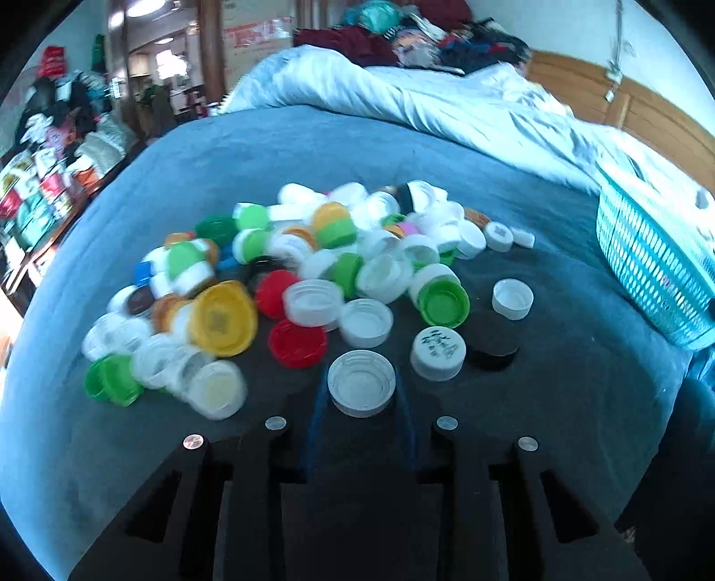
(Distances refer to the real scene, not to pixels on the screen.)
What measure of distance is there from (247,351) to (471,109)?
736mm

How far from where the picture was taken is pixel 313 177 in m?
0.336

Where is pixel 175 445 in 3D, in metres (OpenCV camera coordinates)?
(-0.096, 0.076, 0.107)

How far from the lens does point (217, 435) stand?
0.376 feet

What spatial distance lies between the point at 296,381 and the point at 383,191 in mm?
179

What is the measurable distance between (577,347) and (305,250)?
0.209 metres

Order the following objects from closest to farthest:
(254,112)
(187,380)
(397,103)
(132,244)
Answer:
(187,380), (132,244), (397,103), (254,112)

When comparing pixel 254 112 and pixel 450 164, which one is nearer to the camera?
pixel 450 164

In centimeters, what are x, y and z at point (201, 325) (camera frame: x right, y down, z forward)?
(-8.6, 1.3, 13.4)

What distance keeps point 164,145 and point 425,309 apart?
0.874 metres

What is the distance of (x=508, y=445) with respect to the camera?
6.7 centimetres

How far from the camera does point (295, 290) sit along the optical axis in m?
0.157

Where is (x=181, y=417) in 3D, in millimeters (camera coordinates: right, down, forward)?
(-97, 63, 119)

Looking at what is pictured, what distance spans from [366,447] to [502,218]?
286 mm

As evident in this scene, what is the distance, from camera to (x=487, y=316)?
16.8cm

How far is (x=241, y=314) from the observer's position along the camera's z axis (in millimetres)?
151

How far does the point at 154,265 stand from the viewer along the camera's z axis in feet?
0.583

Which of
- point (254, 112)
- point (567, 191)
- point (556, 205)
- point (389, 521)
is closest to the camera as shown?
point (389, 521)

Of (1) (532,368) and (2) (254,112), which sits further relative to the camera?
(2) (254,112)

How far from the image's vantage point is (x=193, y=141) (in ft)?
1.775

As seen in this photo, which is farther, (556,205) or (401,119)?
(401,119)

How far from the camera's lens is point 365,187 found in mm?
318

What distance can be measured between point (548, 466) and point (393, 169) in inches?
15.54
